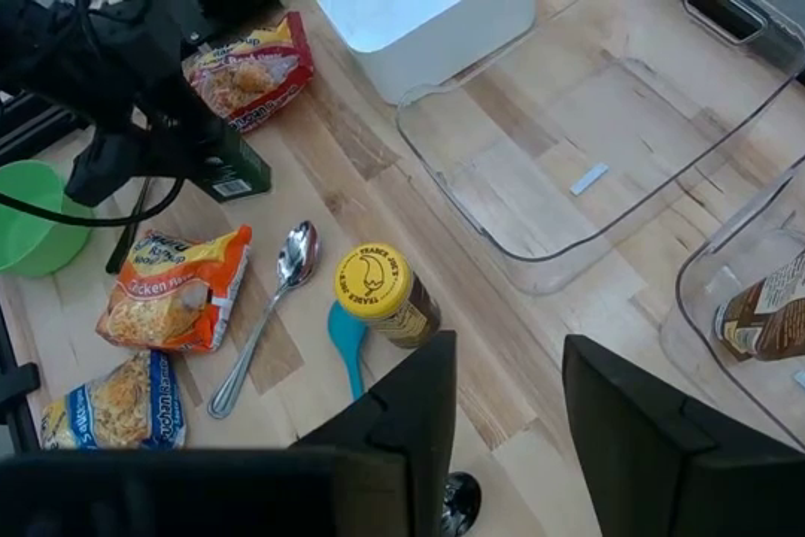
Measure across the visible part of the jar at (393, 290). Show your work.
Real span ≈ 4.4 cm
Opposite edges: (363, 321), (413, 272)
Span in the image = √((413 − 363)² + (321 − 272)²) = 70 px
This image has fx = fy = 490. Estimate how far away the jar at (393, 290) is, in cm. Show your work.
Distance = focal length × real span ÷ span in the image = 490 × 4.4 ÷ 70 = 30.8 cm
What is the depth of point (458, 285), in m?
0.410
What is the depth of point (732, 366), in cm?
35.3
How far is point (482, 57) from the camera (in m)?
0.487
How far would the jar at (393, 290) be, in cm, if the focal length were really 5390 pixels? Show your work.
Distance = focal length × real span ÷ span in the image = 5390 × 4.4 ÷ 70 = 338.8 cm
